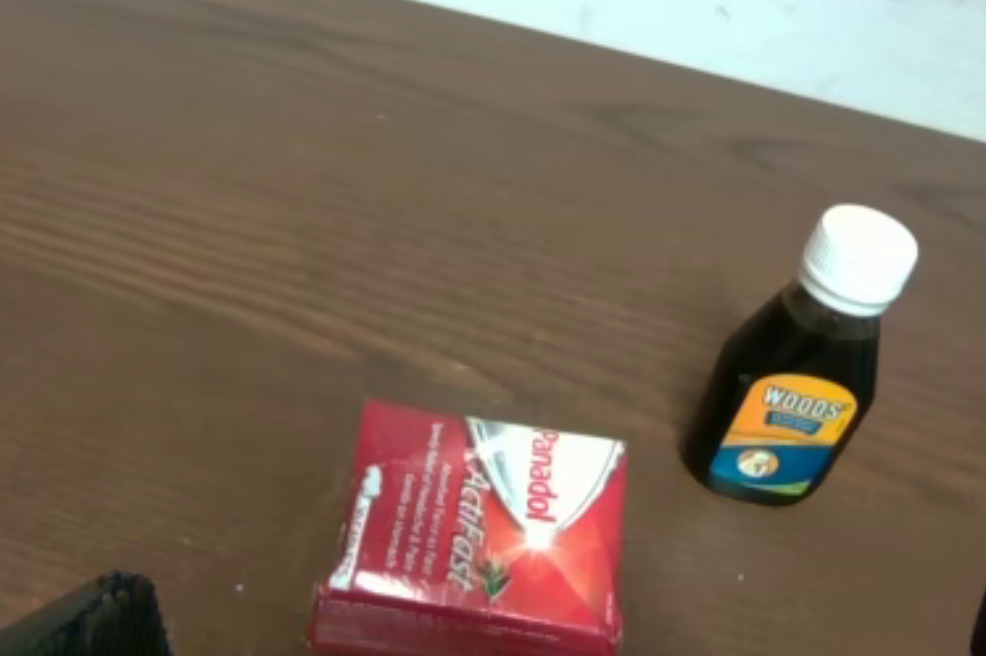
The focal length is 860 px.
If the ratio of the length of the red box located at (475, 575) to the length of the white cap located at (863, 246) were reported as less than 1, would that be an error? yes
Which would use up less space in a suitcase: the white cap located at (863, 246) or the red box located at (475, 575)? the white cap
